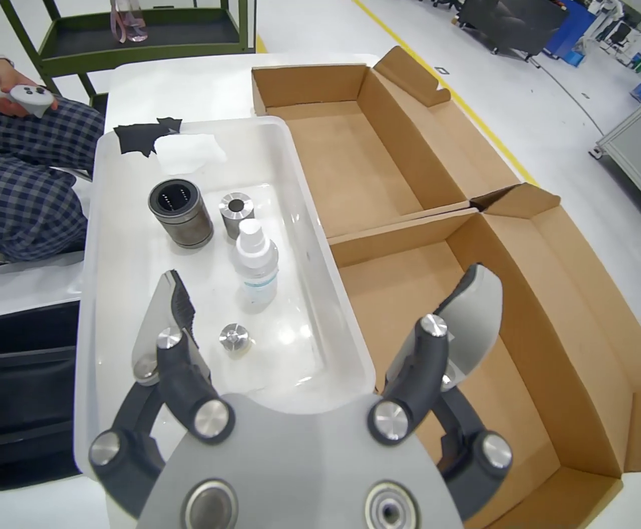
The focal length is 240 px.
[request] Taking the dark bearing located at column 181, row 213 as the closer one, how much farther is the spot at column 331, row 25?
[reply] About 1872 millimetres.
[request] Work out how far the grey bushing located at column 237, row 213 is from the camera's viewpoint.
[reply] About 270 millimetres.
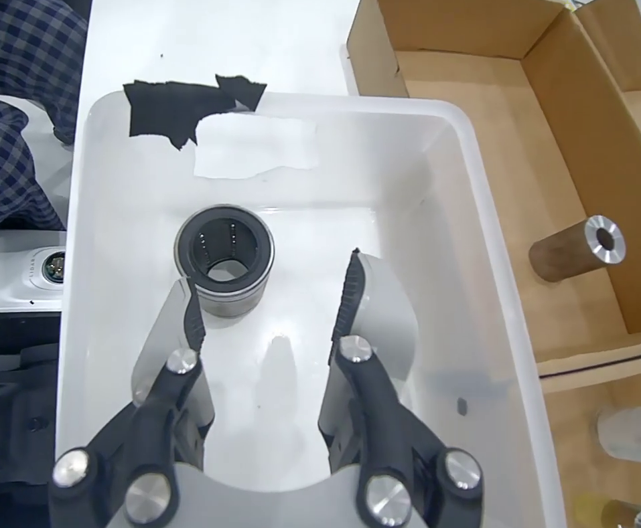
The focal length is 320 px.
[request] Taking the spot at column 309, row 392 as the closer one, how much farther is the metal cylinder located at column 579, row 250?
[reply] About 34 millimetres.
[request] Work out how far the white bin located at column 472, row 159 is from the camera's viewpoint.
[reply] About 180 millimetres.
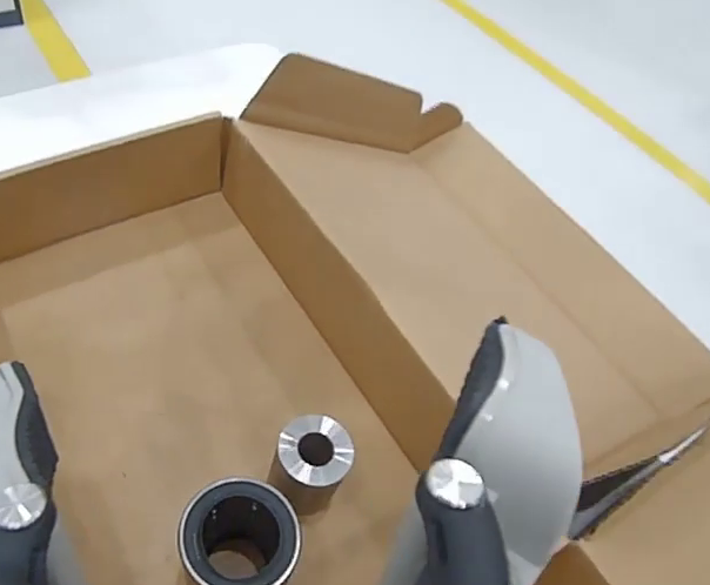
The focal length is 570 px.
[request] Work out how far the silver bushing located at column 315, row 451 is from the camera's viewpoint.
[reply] About 282 millimetres.
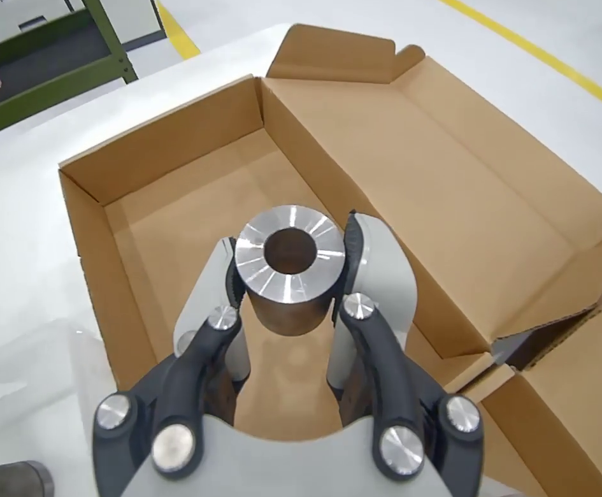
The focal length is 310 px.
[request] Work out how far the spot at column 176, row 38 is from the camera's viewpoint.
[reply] About 1535 millimetres.
